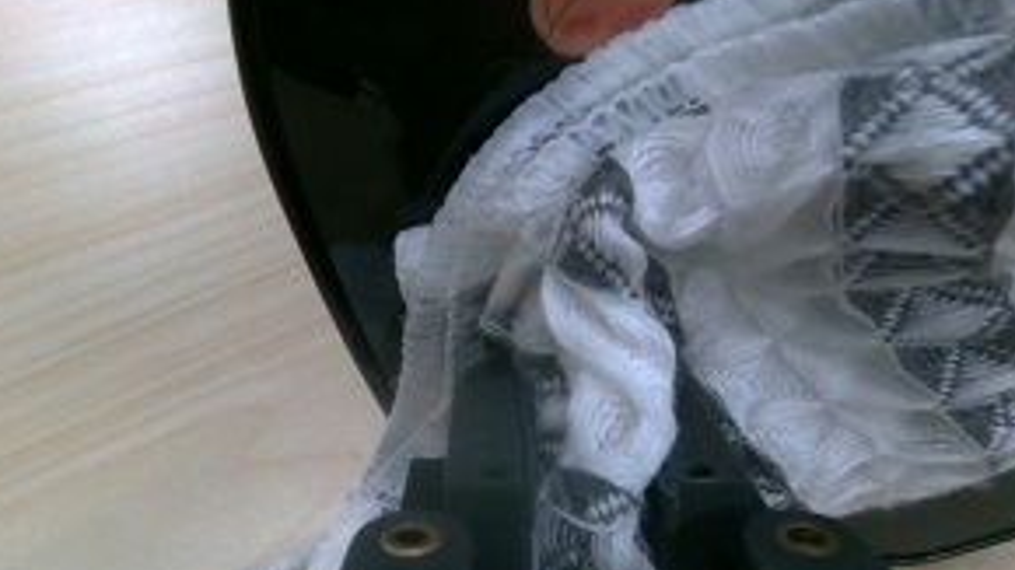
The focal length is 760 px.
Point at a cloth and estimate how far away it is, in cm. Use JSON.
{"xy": [799, 208], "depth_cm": 8.0}
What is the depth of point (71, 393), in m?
0.159
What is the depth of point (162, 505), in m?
0.150
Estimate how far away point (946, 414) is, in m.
0.089
